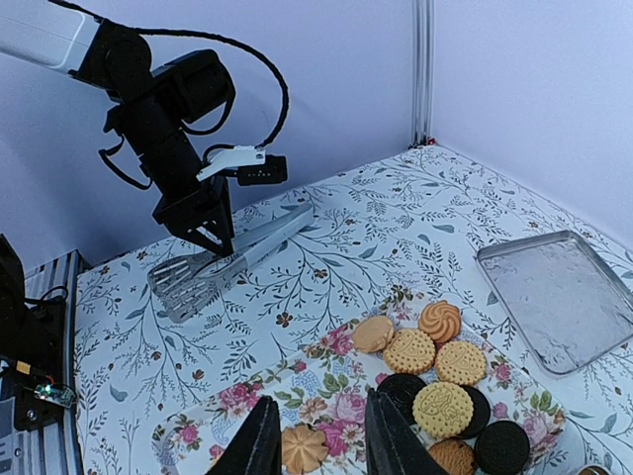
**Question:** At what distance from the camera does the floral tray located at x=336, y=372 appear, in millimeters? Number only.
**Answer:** 283

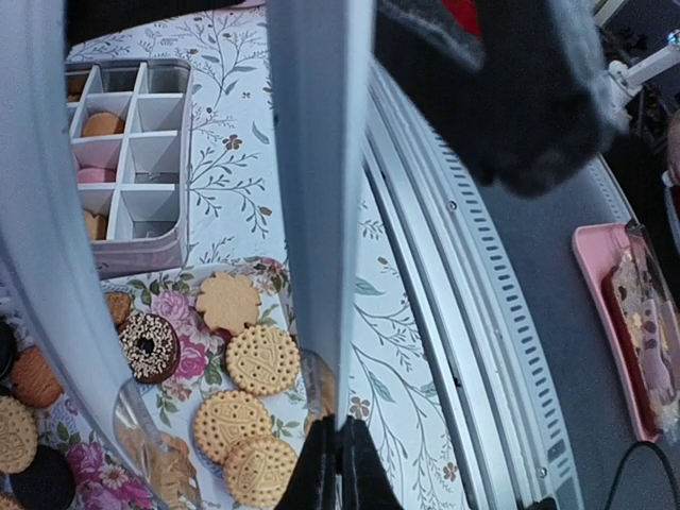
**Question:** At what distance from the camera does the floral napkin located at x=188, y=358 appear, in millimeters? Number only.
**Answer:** 216

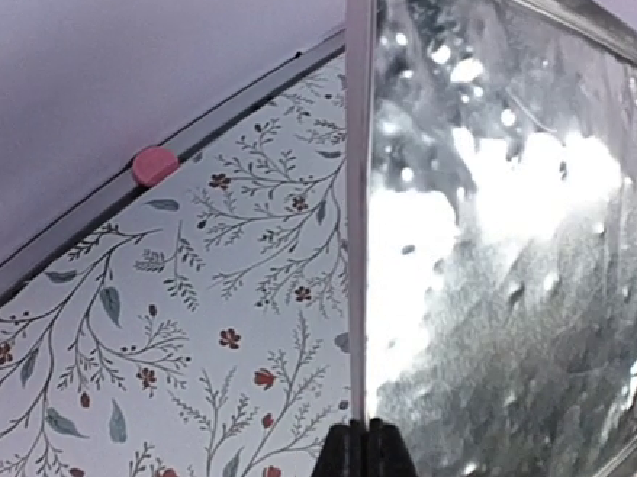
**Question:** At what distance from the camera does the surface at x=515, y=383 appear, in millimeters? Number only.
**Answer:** 135

